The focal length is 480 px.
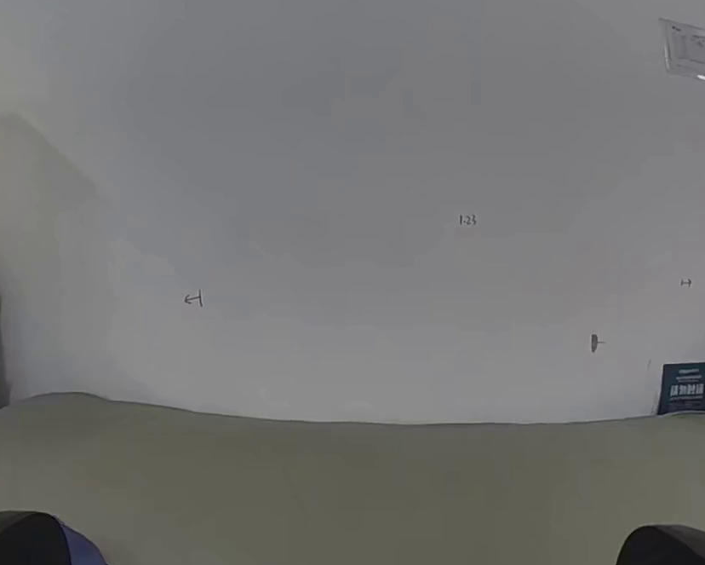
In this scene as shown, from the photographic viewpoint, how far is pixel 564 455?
85.5 centimetres

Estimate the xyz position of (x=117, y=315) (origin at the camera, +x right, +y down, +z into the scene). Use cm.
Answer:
(-59.4, 8.1, 113.0)

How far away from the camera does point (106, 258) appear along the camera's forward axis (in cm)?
112.1

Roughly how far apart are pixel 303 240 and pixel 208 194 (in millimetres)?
254

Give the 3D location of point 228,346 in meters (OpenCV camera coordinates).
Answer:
(-0.296, 0.152, 1.122)

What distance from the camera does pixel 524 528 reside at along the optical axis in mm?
611

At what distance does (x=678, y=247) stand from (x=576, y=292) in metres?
0.323

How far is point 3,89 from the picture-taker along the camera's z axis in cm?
109.1

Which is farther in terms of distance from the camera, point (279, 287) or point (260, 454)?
point (279, 287)

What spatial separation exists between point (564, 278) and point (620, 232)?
0.190 meters

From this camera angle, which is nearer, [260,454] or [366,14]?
[260,454]

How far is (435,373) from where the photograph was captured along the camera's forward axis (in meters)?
1.106

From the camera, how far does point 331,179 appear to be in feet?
3.557

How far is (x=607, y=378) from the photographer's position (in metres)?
1.097

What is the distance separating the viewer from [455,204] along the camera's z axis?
1079 mm

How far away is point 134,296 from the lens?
3.689ft

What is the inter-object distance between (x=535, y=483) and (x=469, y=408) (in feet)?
1.199

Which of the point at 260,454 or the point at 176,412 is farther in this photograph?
the point at 176,412

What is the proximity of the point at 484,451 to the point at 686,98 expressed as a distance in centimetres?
104.9

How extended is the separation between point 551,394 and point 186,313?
0.911 m

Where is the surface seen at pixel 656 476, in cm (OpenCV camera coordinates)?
(55.2, 34.7, 71.8)
